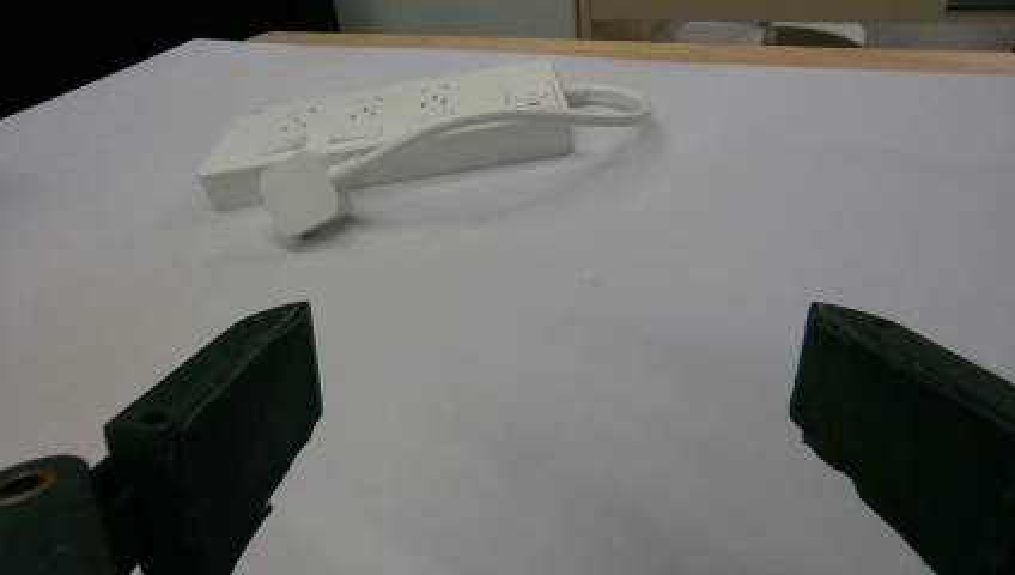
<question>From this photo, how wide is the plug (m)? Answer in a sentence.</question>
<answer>I'd put it at 0.036 m.</answer>
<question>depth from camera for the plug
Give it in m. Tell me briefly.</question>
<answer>Around 0.254 m.</answer>
